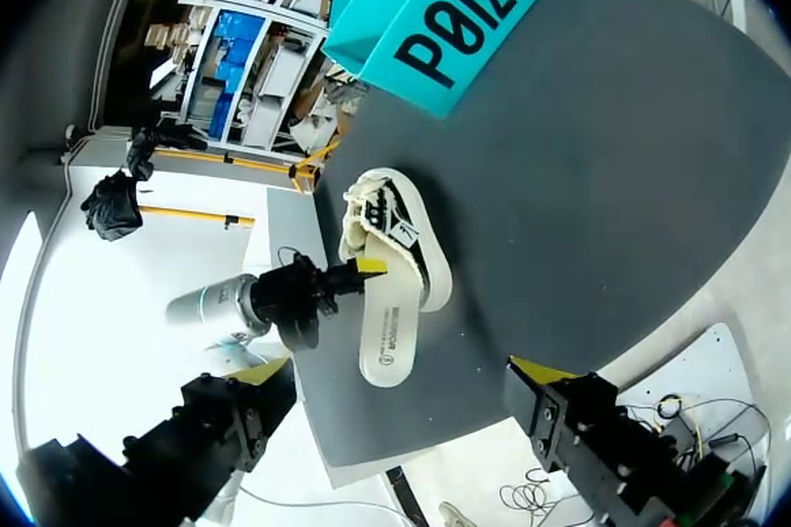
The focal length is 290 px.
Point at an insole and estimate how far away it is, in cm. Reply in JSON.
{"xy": [388, 341], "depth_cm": 32.5}
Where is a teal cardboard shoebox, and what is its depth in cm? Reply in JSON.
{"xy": [451, 23], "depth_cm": 26.8}
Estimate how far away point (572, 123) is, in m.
0.245
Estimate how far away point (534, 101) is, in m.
0.280
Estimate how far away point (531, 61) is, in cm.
27.7
